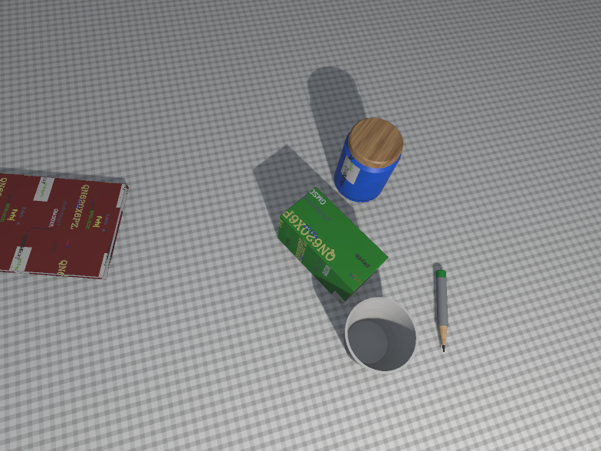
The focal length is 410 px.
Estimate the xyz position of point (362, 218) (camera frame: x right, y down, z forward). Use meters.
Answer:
(0.095, -0.010, 0.615)

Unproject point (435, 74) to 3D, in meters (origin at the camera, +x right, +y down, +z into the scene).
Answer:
(0.246, -0.275, 0.741)

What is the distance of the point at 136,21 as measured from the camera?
2.392ft

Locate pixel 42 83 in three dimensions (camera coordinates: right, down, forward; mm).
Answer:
(-419, -230, 660)

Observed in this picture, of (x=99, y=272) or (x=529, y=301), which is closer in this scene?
(x=99, y=272)

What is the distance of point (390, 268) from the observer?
588mm

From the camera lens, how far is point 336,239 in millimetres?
510

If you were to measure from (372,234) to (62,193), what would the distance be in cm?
45.0

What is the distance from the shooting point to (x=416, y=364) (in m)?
0.539

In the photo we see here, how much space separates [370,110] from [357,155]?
206mm

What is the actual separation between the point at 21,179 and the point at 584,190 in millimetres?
872

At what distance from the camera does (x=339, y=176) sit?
59.9 centimetres

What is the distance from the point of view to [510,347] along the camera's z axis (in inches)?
22.01

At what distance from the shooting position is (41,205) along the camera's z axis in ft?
1.858

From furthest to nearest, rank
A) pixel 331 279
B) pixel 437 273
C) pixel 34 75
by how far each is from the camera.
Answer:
pixel 34 75
pixel 437 273
pixel 331 279

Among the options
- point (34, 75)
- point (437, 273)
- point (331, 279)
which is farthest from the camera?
point (34, 75)

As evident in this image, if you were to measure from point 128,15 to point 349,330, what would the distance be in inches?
26.30

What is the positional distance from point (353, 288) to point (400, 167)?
0.259 m

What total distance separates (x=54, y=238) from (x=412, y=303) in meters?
0.500

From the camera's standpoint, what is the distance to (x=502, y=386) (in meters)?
0.538

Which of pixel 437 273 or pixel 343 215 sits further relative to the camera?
pixel 437 273

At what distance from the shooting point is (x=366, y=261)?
50.2cm
